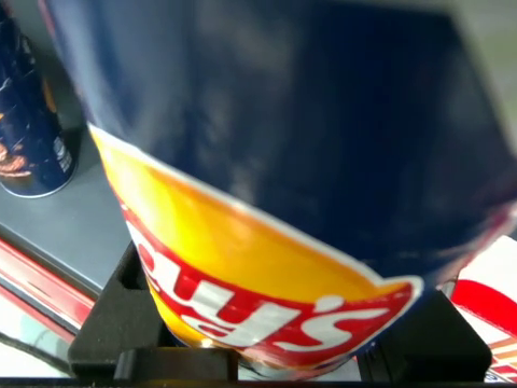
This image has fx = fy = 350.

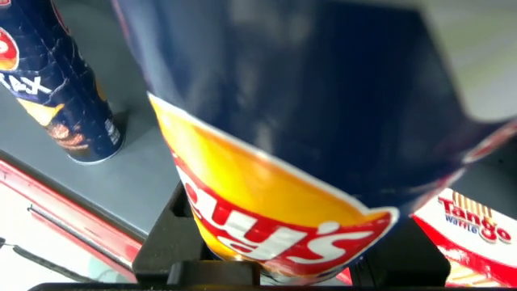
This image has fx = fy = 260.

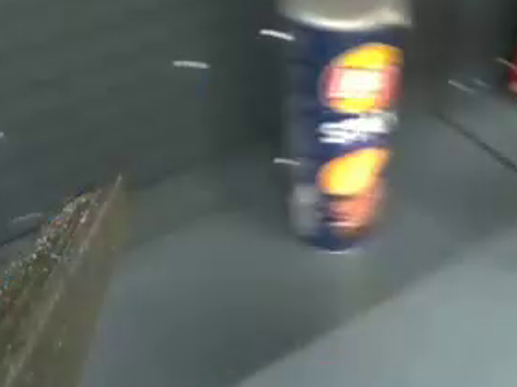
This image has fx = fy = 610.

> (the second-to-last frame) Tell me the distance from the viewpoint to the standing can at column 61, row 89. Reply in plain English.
The distance between the lens and the standing can at column 61, row 89 is 22.6 cm.
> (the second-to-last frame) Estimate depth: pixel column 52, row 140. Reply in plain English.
Pixel column 52, row 140 is at a depth of 34.6 cm.
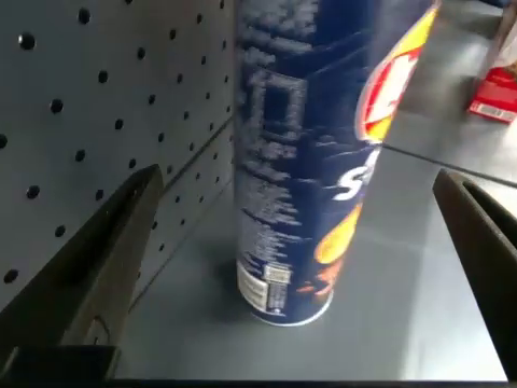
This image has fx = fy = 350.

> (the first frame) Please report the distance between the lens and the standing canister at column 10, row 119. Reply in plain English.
The distance between the lens and the standing canister at column 10, row 119 is 22.8 cm.
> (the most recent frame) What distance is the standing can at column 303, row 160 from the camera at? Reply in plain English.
The z-distance from the camera to the standing can at column 303, row 160 is 12.6 cm.
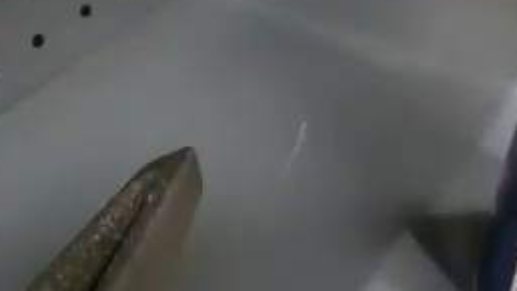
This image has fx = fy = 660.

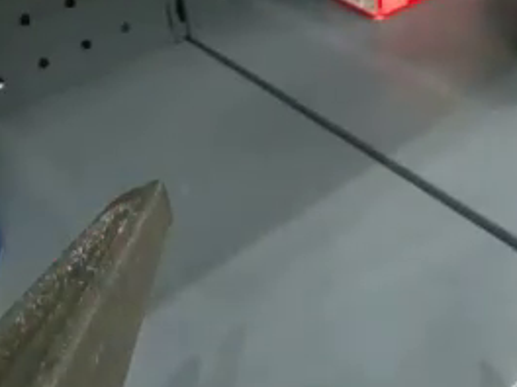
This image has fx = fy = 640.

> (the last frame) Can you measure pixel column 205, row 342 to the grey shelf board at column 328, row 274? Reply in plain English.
The vector from pixel column 205, row 342 to the grey shelf board at column 328, row 274 has a length of 5.1 cm.
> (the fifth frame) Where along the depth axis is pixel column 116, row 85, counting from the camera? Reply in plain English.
Measured from the camera, pixel column 116, row 85 is 29.3 cm away.
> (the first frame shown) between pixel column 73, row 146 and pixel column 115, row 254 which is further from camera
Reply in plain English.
Measured from the camera, the farther of pixel column 73, row 146 and pixel column 115, row 254 is pixel column 73, row 146.
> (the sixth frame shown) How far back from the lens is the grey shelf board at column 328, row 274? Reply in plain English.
Along the camera's viewing axis, the grey shelf board at column 328, row 274 is 24.4 cm out.
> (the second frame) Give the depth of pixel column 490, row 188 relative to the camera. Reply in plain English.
Relative to the camera, pixel column 490, row 188 sits at a depth of 33.0 cm.
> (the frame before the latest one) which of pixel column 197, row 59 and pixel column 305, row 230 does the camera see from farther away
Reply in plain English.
Of pixel column 197, row 59 and pixel column 305, row 230, the one farther from the camera is pixel column 197, row 59.
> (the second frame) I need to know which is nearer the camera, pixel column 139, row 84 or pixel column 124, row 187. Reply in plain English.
In the comparison between pixel column 139, row 84 and pixel column 124, row 187, the closer to the camera is pixel column 124, row 187.
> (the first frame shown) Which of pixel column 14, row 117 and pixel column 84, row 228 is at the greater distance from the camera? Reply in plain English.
Ranking pixel column 14, row 117 and pixel column 84, row 228 by depth, the farther comes out as pixel column 84, row 228.
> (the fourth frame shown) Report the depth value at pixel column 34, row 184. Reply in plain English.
The estimated depth of pixel column 34, row 184 from the camera is 14.0 cm.
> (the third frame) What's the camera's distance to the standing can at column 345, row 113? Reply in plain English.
The standing can at column 345, row 113 appears at a camera distance of 41.4 cm.
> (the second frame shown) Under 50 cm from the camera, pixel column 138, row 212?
Yes.
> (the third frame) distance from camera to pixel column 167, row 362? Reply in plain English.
The estimated depth of pixel column 167, row 362 from the camera is 42.7 cm.
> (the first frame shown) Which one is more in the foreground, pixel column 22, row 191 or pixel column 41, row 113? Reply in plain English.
Of pixel column 22, row 191 and pixel column 41, row 113, the lower depth value goes to pixel column 41, row 113.
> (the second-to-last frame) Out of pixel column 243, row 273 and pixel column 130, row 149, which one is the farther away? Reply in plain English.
Between pixel column 243, row 273 and pixel column 130, row 149, the more distant from the lens is pixel column 130, row 149.
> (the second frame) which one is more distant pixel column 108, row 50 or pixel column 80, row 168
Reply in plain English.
Between pixel column 108, row 50 and pixel column 80, row 168, the one lying at greater depth is pixel column 108, row 50.
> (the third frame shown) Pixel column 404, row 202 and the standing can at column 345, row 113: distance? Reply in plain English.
In the real scene, pixel column 404, row 202 and the standing can at column 345, row 113 are separated by 14.2 cm, point to point.
